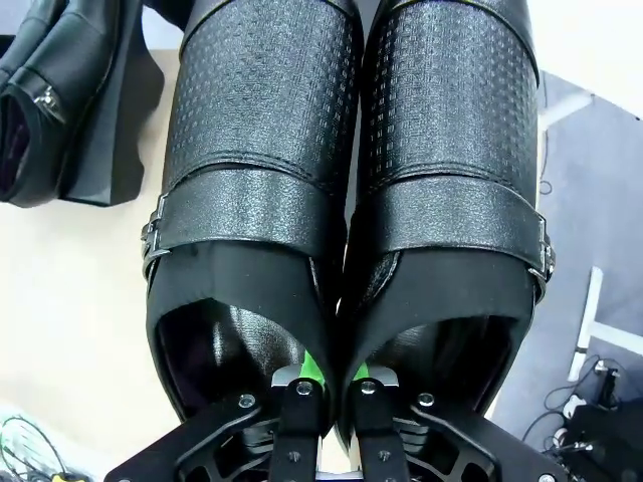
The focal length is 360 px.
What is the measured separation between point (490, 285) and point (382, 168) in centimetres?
5.2

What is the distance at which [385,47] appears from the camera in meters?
0.122

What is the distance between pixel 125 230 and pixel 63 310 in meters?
0.161

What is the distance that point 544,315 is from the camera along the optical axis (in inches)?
48.51

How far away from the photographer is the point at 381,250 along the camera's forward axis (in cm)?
10.9

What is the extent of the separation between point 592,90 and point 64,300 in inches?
32.62

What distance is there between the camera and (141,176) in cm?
40.6

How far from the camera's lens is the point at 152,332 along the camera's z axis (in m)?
0.113

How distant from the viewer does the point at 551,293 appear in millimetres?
1229

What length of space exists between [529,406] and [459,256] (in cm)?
155.3

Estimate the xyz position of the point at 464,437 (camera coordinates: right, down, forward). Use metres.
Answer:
(0.038, 0.051, 0.082)

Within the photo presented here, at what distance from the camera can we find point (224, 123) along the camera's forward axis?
0.110 meters

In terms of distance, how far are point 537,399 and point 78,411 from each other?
1.550 metres

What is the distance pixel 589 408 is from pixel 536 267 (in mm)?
1562

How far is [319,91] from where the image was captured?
0.384 feet

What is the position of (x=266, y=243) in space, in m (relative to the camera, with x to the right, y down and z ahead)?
(-0.016, -0.001, 0.104)

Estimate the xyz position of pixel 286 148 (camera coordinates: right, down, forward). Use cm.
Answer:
(-1.1, -3.1, 11.1)

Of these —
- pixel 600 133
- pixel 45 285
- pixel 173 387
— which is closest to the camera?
pixel 173 387

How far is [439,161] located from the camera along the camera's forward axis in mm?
105

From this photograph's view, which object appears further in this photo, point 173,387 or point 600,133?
point 600,133

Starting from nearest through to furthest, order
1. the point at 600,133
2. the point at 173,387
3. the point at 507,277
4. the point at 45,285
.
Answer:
the point at 507,277 → the point at 173,387 → the point at 45,285 → the point at 600,133

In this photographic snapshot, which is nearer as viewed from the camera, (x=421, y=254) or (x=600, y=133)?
(x=421, y=254)

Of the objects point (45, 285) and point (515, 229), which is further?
point (45, 285)
